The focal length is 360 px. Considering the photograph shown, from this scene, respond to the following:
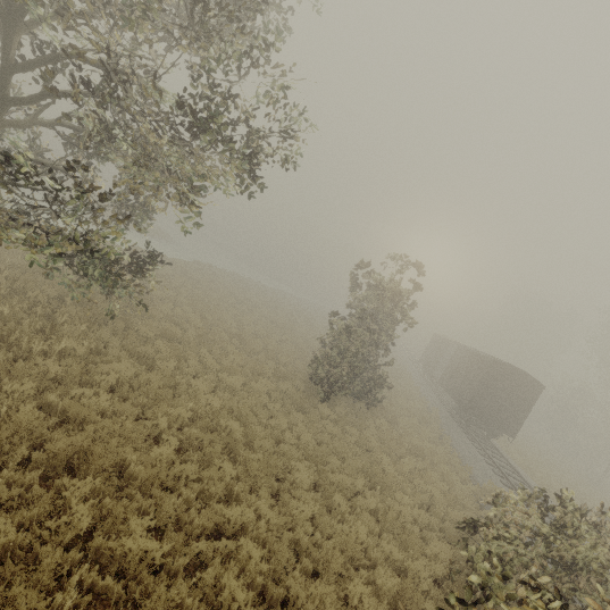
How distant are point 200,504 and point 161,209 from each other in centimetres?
586

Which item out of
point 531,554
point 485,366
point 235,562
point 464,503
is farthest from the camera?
point 485,366

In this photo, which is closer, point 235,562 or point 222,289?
point 235,562

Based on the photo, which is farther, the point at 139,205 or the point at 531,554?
the point at 139,205

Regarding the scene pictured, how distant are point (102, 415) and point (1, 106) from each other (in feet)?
23.7

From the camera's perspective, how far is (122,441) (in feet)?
23.7

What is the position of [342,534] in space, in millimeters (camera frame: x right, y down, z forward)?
(836, 5016, 7903)

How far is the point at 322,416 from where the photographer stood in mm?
13899

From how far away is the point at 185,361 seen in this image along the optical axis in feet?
42.8

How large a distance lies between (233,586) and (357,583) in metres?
2.85

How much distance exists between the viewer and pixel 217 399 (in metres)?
10.1

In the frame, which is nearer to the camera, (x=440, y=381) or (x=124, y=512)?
(x=124, y=512)

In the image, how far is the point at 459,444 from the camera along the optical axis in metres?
19.1

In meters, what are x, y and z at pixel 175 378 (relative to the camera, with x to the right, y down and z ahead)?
(-3.78, 2.19, 10.87)

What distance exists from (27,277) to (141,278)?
3472 millimetres

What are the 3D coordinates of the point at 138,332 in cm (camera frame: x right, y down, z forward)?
(-565, 94, 1263)

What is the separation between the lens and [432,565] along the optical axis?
800cm

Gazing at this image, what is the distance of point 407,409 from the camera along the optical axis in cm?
2147

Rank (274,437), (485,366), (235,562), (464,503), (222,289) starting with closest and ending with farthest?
(235,562) < (274,437) < (464,503) < (485,366) < (222,289)

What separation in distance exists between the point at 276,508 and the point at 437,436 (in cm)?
1287

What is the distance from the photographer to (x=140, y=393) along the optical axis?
9.27 m
